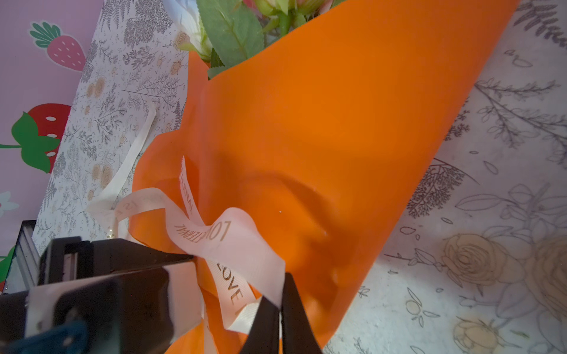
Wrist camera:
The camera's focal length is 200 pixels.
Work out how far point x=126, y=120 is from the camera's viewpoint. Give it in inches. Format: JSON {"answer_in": 12.7}
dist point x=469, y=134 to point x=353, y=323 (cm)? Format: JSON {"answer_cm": 13.9}
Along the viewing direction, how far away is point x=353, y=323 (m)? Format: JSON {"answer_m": 0.139}
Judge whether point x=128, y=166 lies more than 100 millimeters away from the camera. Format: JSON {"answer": true}
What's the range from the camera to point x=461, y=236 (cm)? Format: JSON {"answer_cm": 11.9}
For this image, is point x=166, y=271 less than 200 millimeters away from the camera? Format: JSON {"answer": true}
